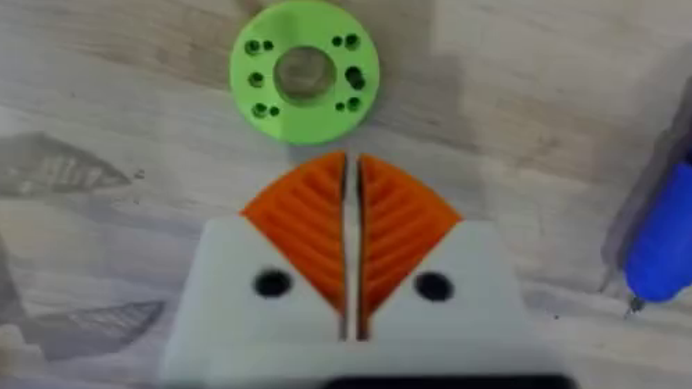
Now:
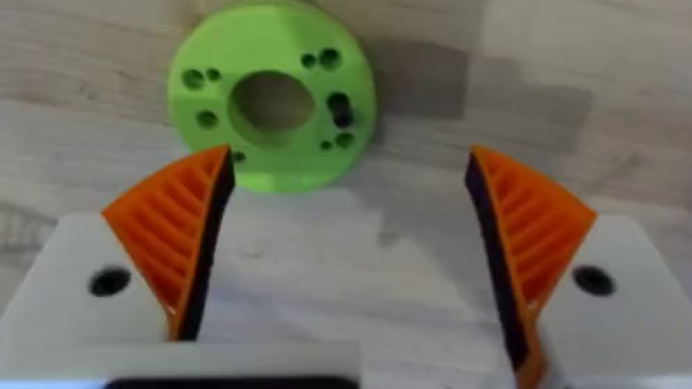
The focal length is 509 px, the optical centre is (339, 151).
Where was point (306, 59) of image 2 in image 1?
[335, 40]
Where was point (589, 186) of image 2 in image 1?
[521, 161]
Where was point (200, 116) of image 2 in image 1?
[252, 76]
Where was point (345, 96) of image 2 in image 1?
[358, 70]
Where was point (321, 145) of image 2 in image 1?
[336, 105]
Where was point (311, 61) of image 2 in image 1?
[339, 42]
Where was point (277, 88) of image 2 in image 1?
[306, 59]
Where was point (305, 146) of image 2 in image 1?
[324, 106]
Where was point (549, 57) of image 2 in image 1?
[497, 59]
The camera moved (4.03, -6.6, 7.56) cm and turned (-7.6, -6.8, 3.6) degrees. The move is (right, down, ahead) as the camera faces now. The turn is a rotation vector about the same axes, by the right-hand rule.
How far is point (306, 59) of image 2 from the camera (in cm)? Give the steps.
Match in image 1: (335, 40)
Lens distortion: small
Corrected for the turn = (335, 40) rotated by (7.6, 6.8, -3.6) degrees = (387, -36)
Disparity in y = -36 - 59 = -95 px
Pixels from centre = -36 - 151 = -187 px
Depth = (focal length * move down - pixels from centre * move ahead) / disparity = (509 * (-6.6) - (-187) * 7.56) / (-95) = (-3359.4 - (-1413.72)) / (-95) = -1945.68 / (-95) = 20.5 cm
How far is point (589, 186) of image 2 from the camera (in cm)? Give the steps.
Match in image 1: (521, 161)
Lens distortion: small
Corrected for the turn = (521, 161) rotated by (7.6, 6.8, -3.6) degrees = (592, 78)
Disparity in y = 78 - 186 = -108 px
Pixels from centre = 78 - 151 = -73 px
Depth = (focal length * move down - pixels from centre * move ahead) / disparity = (509 * (-6.6) - (-73) * 7.56) / (-108) = (-3359.4 - (-551.88)) / (-108) = -2807.52 / (-108) = 26.0 cm
